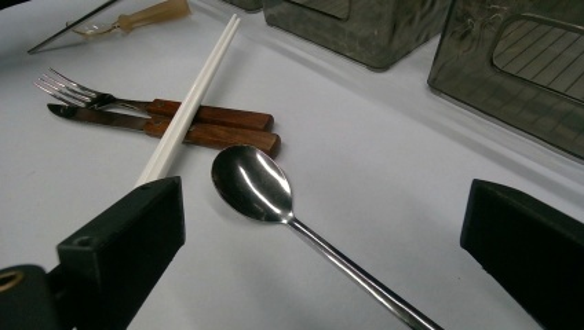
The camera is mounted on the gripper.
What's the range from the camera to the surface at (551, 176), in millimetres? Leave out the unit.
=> 156
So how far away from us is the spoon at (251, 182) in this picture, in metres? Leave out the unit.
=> 0.159
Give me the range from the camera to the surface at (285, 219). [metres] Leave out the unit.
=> 0.155
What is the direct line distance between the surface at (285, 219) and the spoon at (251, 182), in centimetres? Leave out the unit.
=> 2.7
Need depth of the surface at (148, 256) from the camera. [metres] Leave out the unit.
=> 0.071
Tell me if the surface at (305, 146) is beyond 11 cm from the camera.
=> yes
